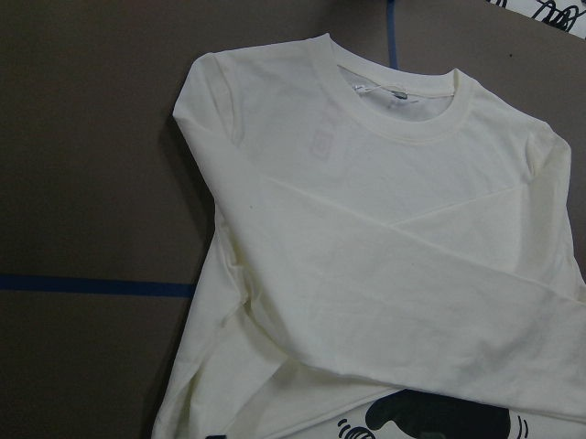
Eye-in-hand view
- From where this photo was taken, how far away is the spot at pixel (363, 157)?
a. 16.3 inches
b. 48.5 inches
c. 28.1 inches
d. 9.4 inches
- a. 16.3 inches
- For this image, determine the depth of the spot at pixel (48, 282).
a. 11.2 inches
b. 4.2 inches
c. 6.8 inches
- a. 11.2 inches
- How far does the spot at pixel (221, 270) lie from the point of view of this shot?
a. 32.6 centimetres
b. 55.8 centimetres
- a. 32.6 centimetres
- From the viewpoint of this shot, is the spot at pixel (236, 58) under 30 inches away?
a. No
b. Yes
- b. Yes
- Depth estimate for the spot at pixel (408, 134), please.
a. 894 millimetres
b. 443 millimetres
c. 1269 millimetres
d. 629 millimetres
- b. 443 millimetres
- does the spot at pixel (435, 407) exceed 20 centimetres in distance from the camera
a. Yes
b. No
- a. Yes
